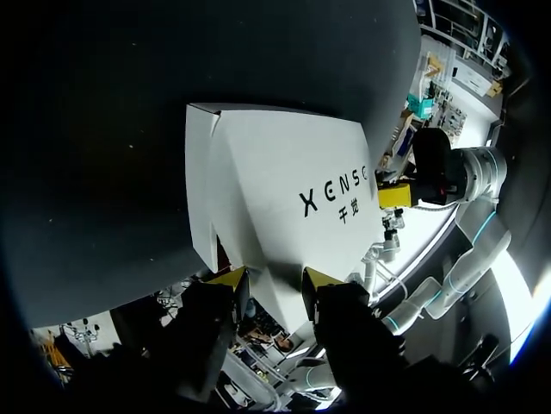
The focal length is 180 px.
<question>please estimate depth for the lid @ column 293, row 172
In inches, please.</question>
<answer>4.7 in</answer>
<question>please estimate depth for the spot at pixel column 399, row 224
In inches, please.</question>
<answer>69.7 in</answer>
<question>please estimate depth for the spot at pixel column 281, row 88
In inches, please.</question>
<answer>5.4 in</answer>
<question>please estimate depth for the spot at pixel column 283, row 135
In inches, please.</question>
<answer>4.4 in</answer>
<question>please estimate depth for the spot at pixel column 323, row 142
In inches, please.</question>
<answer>5.6 in</answer>
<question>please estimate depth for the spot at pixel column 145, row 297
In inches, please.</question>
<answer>28.7 in</answer>
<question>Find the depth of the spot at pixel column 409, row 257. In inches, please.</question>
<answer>149.0 in</answer>
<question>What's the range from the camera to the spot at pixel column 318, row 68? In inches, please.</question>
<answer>5.8 in</answer>
